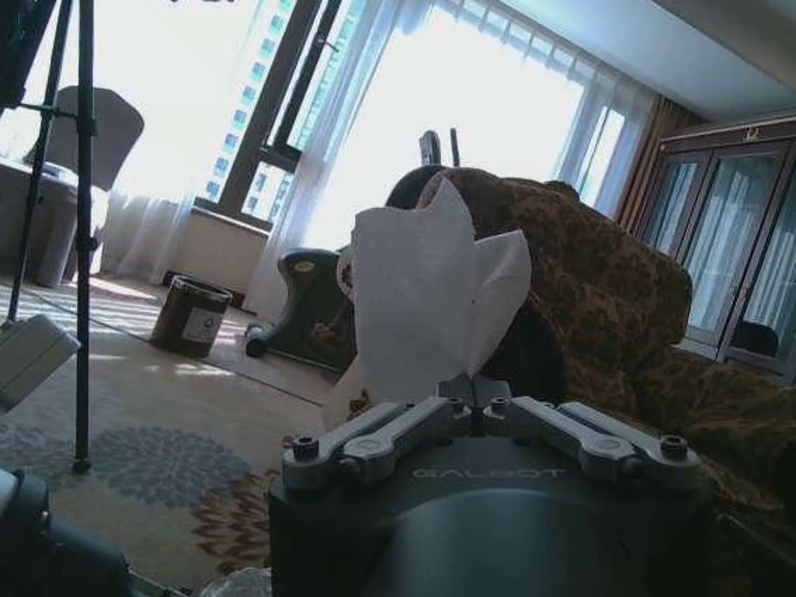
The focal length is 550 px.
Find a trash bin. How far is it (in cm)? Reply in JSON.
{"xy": [194, 308], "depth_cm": 198.3}
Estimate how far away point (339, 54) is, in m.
3.209
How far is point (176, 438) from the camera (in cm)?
136.6
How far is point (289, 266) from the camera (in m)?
2.434
